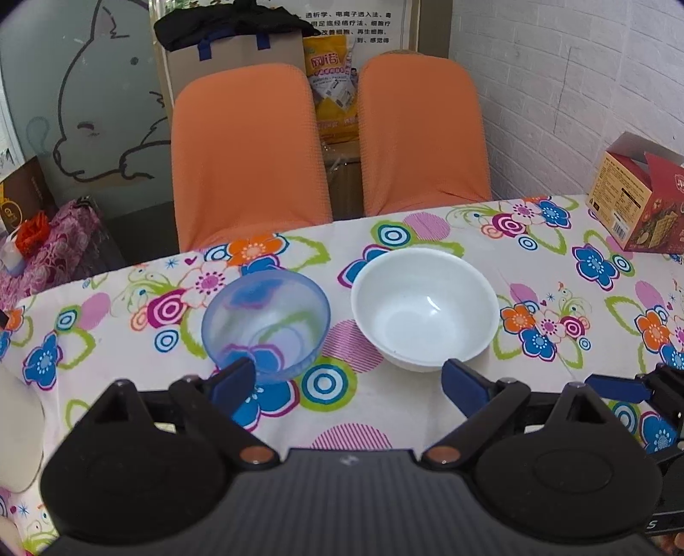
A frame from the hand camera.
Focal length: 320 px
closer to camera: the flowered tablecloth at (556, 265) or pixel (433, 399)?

Pixel (433, 399).

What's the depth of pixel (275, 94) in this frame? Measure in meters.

~0.598 meters.

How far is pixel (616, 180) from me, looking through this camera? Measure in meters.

~0.342 meters.

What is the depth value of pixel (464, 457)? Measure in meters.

~0.056 meters.

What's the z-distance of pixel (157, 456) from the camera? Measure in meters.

~0.050 meters.

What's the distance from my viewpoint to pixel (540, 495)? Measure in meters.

~0.039 meters.

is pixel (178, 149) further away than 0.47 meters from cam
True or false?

True.

